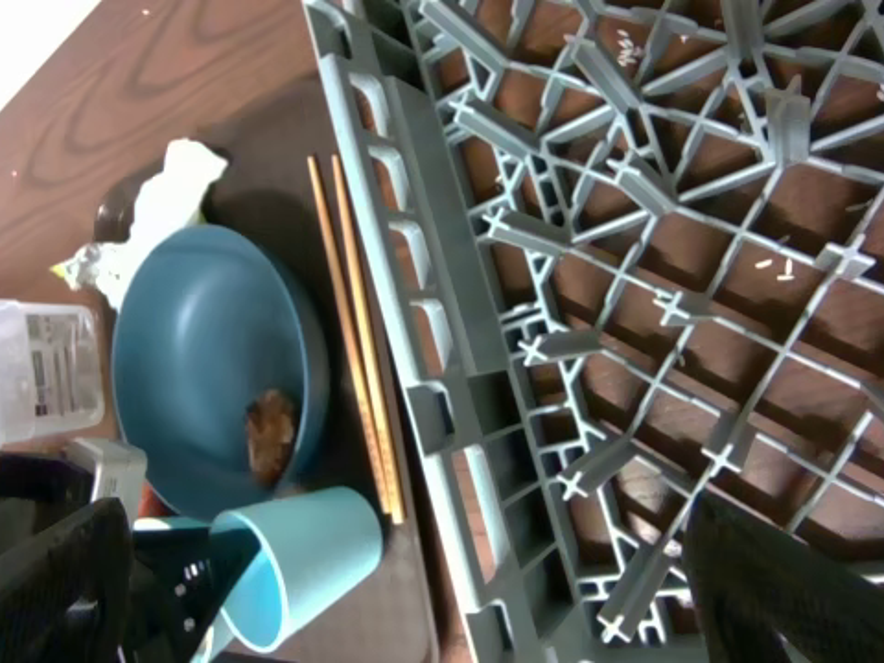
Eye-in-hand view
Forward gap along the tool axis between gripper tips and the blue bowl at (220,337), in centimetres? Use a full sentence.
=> Depth-wise, along the approach, the blue bowl at (220,337) lies in front of the fingers by 34.4 centimetres.
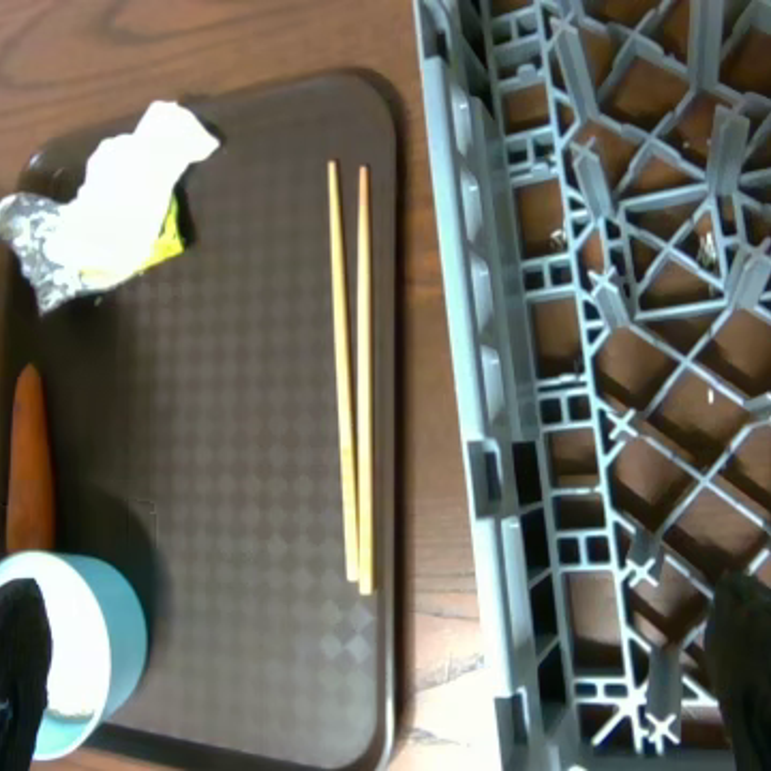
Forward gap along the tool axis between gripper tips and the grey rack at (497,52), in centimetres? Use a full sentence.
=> Depth-wise, along the approach, the grey rack at (497,52) lies in front of the fingers by 33.0 centimetres.
